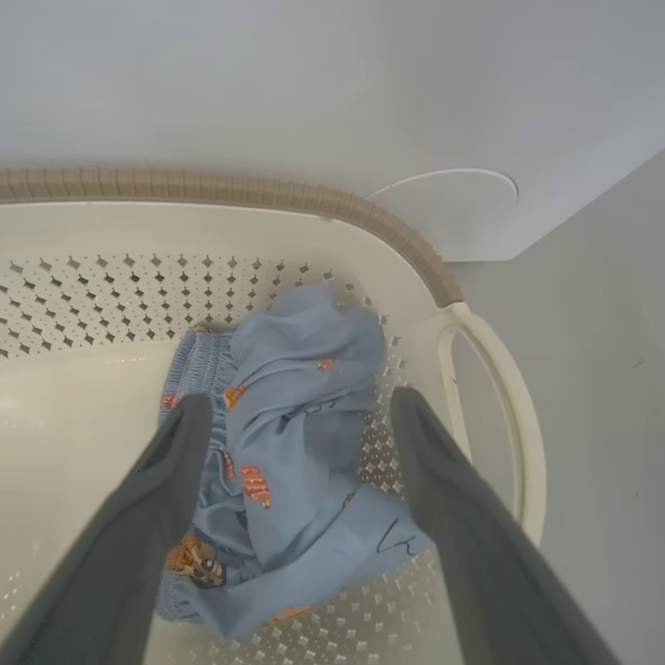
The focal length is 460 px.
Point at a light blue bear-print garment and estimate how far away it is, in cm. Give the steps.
Position in the image: (308, 532)
Opposite edges: (236, 329), (300, 606)
Apparent size = sqrt((300 - 236)^2 + (606 - 329)^2) = 284 px
Real size: about 12.1 cm
Distance = focal length * real size / apparent size = 460 * 12.1 / 284 = 19.6 cm
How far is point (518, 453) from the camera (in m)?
0.164
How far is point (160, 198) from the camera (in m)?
0.190
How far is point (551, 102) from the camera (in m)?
0.180
